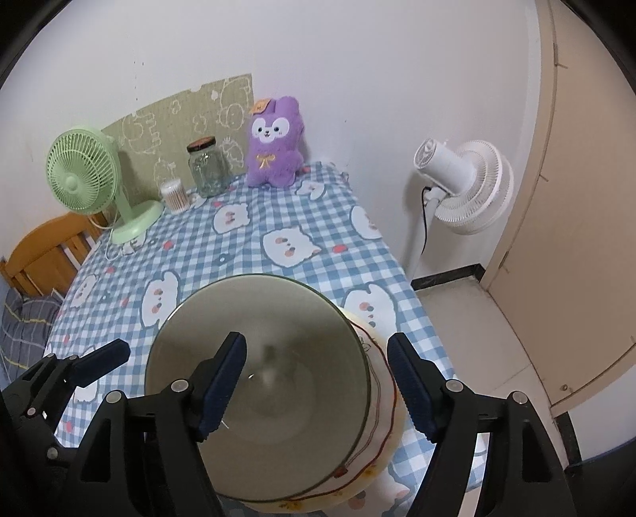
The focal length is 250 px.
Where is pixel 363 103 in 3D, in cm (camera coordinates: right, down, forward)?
(12.6, -44.8, 52.7)

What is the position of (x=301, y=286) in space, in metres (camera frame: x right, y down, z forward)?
(-0.008, 0.007, 0.133)

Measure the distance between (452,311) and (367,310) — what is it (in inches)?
40.52

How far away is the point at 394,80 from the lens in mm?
481

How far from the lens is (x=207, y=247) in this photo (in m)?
0.403

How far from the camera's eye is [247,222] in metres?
0.446

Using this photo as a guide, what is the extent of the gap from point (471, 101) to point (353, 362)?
34.29 inches

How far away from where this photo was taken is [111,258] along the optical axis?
0.420m

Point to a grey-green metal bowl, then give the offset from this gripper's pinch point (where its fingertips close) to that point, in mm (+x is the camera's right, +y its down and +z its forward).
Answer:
[258, 378], offset (-42, 38, 31)

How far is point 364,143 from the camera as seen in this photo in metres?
0.613

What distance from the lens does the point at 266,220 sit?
0.427 m

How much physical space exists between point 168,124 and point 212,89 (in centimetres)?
14.4

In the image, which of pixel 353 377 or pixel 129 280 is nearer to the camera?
pixel 353 377

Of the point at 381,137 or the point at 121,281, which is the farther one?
the point at 381,137

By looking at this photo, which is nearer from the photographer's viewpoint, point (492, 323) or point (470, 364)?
point (470, 364)

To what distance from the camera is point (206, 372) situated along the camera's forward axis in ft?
0.263

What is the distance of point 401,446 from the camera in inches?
6.97

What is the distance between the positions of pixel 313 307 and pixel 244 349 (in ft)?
0.144
